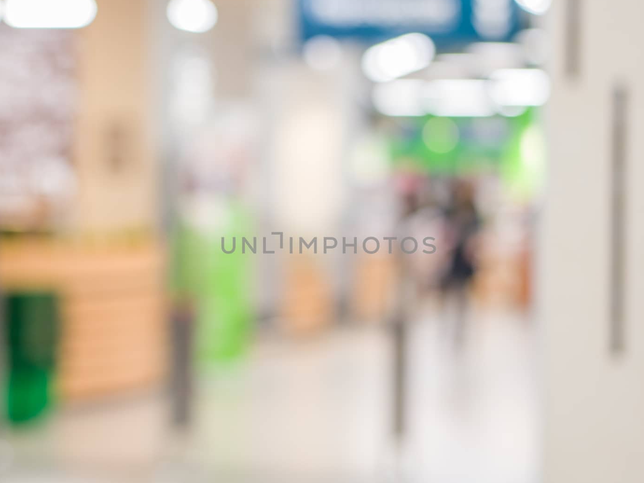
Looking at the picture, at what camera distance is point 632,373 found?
2443mm

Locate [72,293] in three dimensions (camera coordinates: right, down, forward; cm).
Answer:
(-159, 33, 600)

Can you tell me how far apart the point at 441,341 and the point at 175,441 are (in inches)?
200

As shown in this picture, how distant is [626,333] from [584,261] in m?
0.21

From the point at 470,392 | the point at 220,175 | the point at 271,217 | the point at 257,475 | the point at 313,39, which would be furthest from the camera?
the point at 271,217

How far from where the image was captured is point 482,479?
4.37m

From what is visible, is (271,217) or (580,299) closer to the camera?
(580,299)

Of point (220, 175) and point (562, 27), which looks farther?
point (220, 175)

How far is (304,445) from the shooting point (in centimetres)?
496

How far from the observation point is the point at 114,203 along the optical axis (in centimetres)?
763

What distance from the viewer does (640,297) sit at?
2.42 meters

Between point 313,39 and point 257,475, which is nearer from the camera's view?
point 257,475

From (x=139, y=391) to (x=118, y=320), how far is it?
21.0 inches

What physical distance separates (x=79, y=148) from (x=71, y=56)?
1.87m

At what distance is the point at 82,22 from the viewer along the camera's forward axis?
8812mm

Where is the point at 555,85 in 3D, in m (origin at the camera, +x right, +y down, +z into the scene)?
(0.60, -0.40, 2.43)

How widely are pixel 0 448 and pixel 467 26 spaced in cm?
333

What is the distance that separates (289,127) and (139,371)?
15.1ft

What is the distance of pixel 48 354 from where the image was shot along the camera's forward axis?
5633mm

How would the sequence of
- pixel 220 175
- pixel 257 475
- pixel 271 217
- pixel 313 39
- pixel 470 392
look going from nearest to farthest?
1. pixel 257 475
2. pixel 313 39
3. pixel 470 392
4. pixel 220 175
5. pixel 271 217

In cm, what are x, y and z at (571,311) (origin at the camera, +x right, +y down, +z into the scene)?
(65, 18, 246)

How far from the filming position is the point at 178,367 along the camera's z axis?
15.3ft

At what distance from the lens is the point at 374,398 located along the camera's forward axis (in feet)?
21.0
